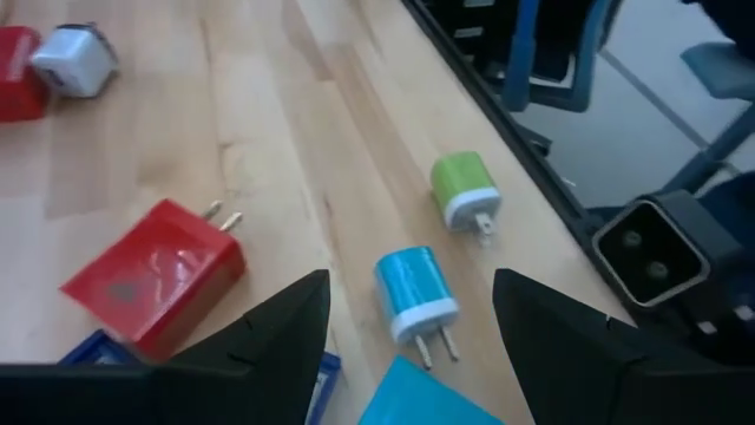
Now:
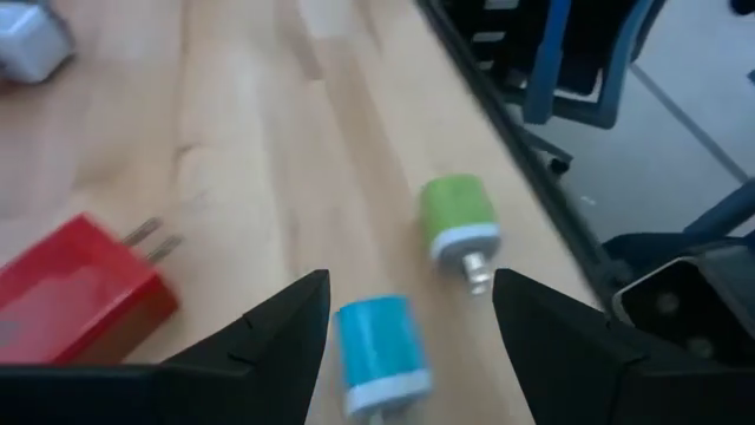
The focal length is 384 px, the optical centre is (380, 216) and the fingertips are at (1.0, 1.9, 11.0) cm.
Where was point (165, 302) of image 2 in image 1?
[239, 265]
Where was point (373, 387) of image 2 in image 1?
[414, 312]
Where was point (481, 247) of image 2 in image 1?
[486, 207]
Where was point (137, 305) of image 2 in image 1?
[219, 267]
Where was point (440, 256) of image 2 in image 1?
[453, 216]
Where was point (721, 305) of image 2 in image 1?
[672, 234]
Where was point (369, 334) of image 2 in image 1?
[403, 275]
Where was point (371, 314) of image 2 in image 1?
[404, 260]
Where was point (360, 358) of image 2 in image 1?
[400, 292]
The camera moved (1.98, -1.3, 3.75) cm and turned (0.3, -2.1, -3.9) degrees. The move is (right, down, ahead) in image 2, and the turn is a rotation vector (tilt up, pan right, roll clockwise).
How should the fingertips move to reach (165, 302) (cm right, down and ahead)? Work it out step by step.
Same point in image 1: (239, 265)
Lens distortion: small
With the camera's turn undone = (239, 265) rotated by (-0.3, 2.1, 3.9) degrees = (252, 257)
Shift in x = 252 - 165 = 87 px
Pixels from centre = 252 - 380 = -128 px
Depth = (focal length * move right - pixels from centre * move ahead) / shift = (384 * 1.98 - (-128) * 3.75) / 87 = (760.32 - (-480)) / 87 = 1240.32 / 87 = 14.3 cm
Right of the camera = (x - centre x) * depth / focal length = (165 - 380) * 14.3 / 384 = -8.0 cm
Down from the camera = (y - centre y) * depth / focal length = (302 - 216) * 14.3 / 384 = 3.2 cm
Offset = (right, down, depth) - fingertips = (-8.0, 3.2, 14.3) - (1.0, 1.9, 11.0) = (-9.0, 1.3, 3.3) cm
Would closing now pinch that exact spot? no
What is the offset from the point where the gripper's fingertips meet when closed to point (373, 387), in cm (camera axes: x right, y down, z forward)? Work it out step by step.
Same point in image 1: (414, 312)
Lens distortion: small
With the camera's turn undone = (414, 312) rotated by (-0.3, 2.1, 3.9) degrees = (422, 317)
Shift in y = 317 - 387 = -70 px
Pixels from centre = 317 - 216 = 101 px
Depth = (focal length * move down - pixels from centre * move ahead) / shift = (384 * (-1.3) - 101 * 3.75) / (-70) = (-499.2 - 378.75) / (-70) = -877.95 / (-70) = 12.5 cm
Right of the camera = (x - centre x) * depth / focal length = (373 - 380) * 12.5 / 384 = -0.2 cm
Down from the camera = (y - centre y) * depth / focal length = (387 - 216) * 12.5 / 384 = 5.6 cm
Offset = (right, down, depth) - fingertips = (-0.2, 5.6, 12.5) - (1.0, 1.9, 11.0) = (-1.2, 3.7, 1.5) cm
Would closing now pinch that exact spot? no
